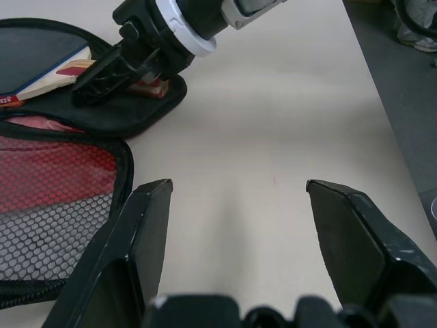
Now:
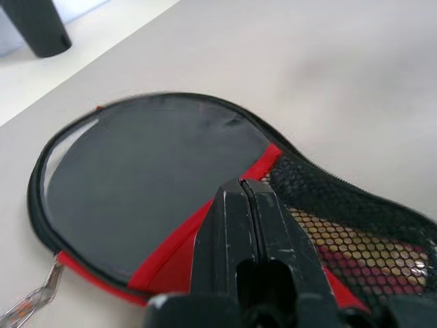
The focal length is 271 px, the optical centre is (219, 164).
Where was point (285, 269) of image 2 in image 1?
on the gripper
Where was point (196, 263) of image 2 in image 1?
on the gripper
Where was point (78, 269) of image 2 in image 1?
out of view
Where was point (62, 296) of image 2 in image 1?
out of view
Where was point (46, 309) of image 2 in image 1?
out of view
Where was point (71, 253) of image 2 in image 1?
out of view
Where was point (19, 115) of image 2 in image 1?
out of view
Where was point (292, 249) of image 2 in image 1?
on the gripper
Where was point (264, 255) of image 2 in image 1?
on the gripper
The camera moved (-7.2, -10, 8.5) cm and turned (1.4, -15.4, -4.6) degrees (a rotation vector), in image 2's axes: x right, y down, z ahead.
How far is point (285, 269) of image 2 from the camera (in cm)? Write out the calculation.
Match in image 1: it moves with the camera, so can't triangulate
Depth ≈ 5.8 cm
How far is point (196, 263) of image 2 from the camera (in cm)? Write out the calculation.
Match in image 1: it moves with the camera, so can't triangulate
Depth ≈ 6.3 cm
